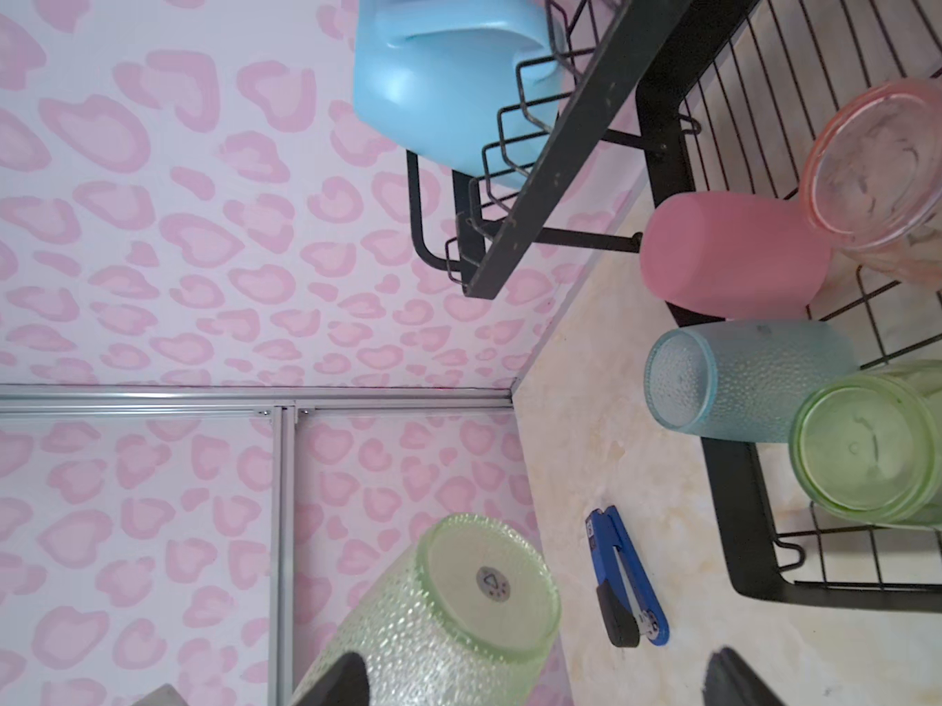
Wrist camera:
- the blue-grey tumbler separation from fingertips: 210 mm
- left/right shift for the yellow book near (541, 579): not visible
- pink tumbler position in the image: (731, 257)
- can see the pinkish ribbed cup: yes
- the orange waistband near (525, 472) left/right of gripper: not in view
